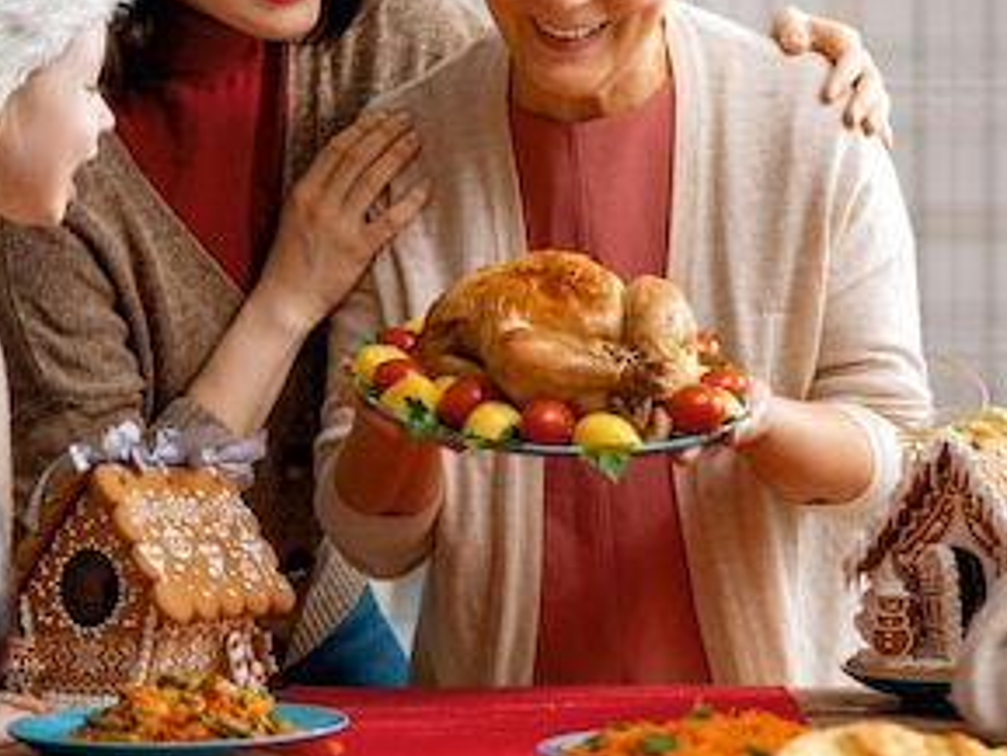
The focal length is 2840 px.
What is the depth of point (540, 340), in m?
2.71
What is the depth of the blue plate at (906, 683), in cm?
254.3
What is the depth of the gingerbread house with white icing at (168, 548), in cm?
256.4
